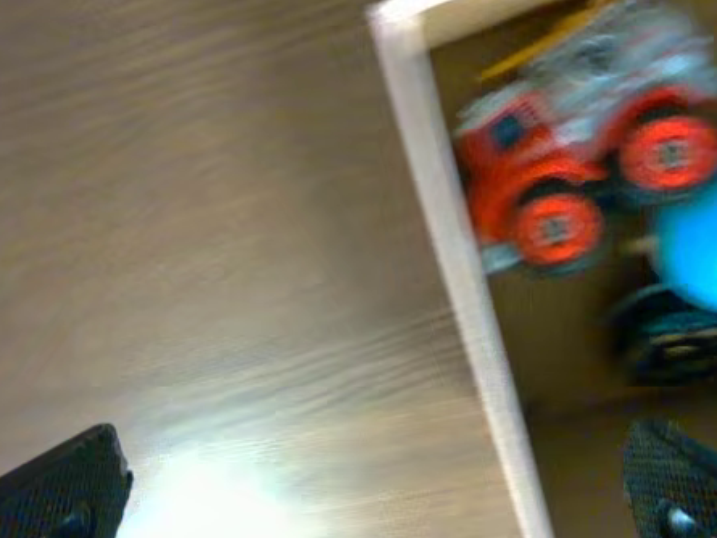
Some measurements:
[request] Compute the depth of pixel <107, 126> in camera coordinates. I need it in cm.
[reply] Approx. 25.7 cm.
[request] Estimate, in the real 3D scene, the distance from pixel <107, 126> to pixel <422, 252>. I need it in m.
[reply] Approx. 0.165 m.
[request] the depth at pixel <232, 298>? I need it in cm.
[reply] Approx. 26.9 cm.
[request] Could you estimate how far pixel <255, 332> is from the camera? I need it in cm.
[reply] Approx. 27.2 cm.
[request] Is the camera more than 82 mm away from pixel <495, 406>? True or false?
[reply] True.
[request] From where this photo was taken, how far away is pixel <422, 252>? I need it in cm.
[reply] Approx. 24.9 cm.
